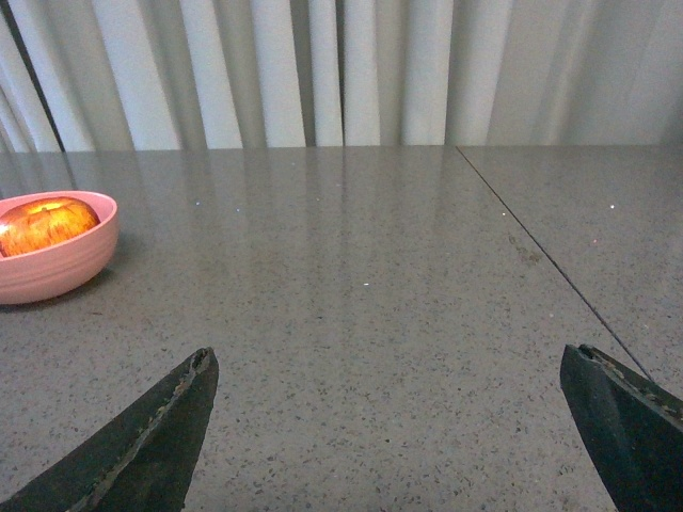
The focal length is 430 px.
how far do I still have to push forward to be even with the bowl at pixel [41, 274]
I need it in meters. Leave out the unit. 0.182
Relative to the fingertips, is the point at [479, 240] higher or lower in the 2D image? Higher.
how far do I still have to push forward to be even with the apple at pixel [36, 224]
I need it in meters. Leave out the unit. 0.224
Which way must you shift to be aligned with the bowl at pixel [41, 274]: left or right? left
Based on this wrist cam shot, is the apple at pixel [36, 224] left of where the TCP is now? Yes.
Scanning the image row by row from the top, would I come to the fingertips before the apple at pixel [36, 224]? No.
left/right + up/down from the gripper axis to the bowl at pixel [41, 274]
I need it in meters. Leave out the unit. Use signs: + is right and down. [-0.226, 0.091]
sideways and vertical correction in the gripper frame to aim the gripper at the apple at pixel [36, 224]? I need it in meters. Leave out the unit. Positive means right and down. [-0.248, 0.071]
